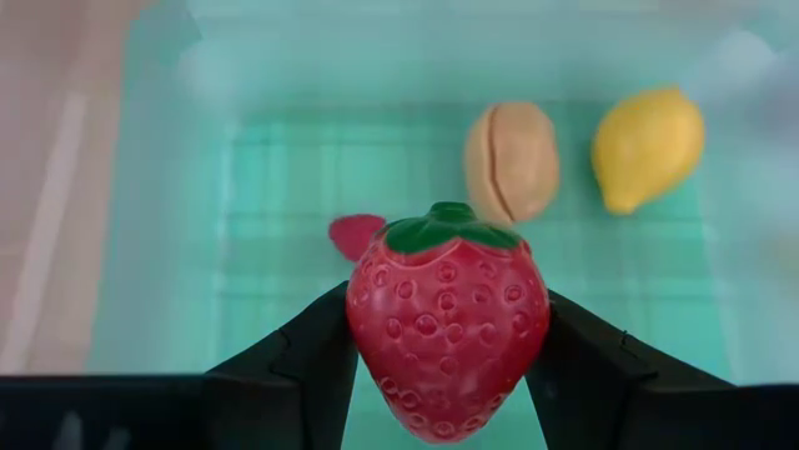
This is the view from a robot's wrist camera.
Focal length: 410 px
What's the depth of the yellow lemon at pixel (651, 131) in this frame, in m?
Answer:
The yellow lemon at pixel (651, 131) sits about 0.164 metres away.
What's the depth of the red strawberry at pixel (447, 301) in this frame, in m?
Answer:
The red strawberry at pixel (447, 301) sits about 0.068 metres away.
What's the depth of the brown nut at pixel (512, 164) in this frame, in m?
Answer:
The brown nut at pixel (512, 164) sits about 0.163 metres away.
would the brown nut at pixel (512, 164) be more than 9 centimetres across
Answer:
No.
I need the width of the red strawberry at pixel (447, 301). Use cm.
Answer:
Probably around 3.6 centimetres.
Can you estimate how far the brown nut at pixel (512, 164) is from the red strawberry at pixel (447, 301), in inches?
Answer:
Around 4.3 inches.
